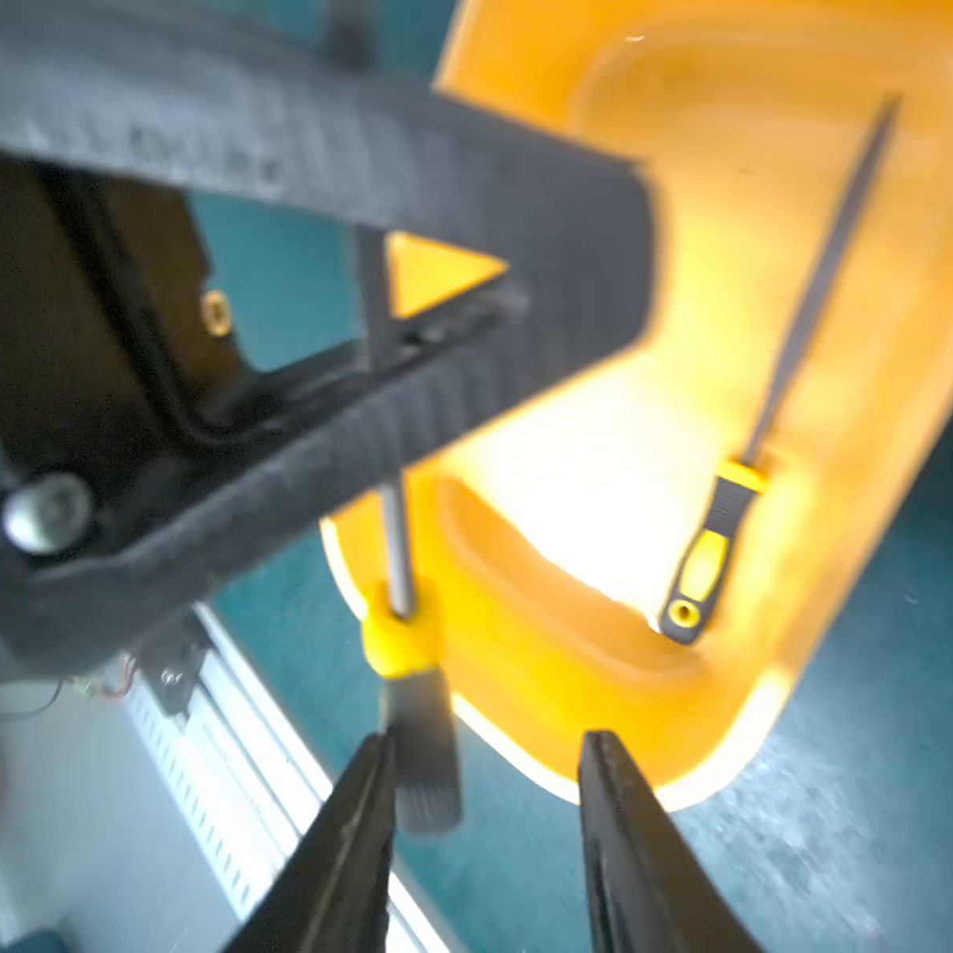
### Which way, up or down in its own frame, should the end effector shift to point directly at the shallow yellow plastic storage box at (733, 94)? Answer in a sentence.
To aim directly at the shallow yellow plastic storage box at (733, 94), the end effector must shift, in its own frame, up.

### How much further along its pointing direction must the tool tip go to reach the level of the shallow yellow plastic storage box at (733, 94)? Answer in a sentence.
Along the tool axis, the shallow yellow plastic storage box at (733, 94) sits beyond the tool tip by 16.3cm.

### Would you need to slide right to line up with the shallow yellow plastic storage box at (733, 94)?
Yep.

